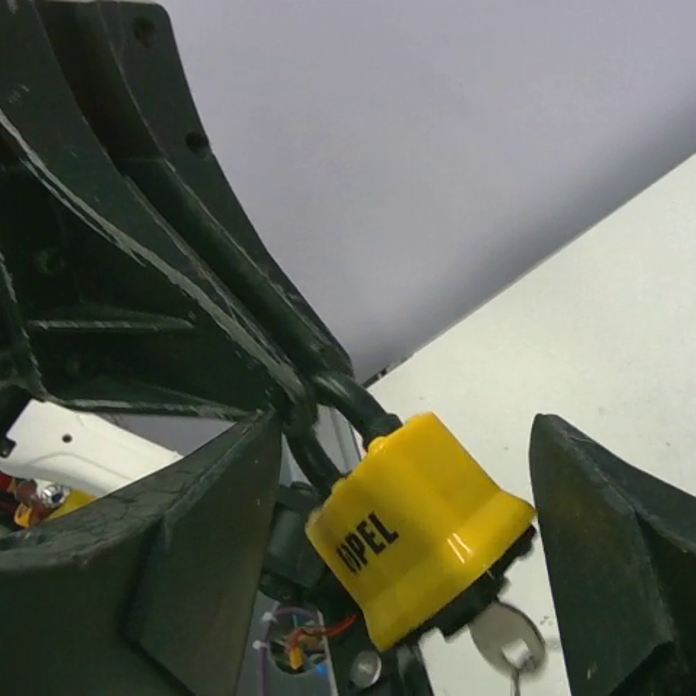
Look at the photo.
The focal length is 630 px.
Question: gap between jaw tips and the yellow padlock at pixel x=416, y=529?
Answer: Looks like 1.0 inches.

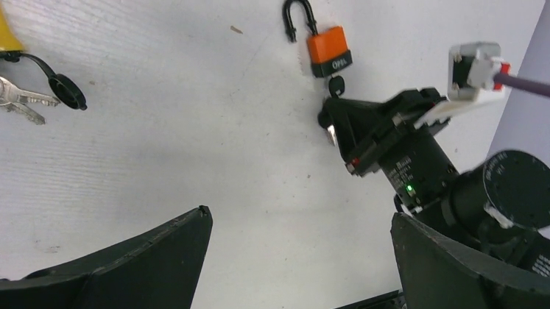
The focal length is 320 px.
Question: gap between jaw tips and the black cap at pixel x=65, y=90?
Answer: Looks like 6.9 inches.

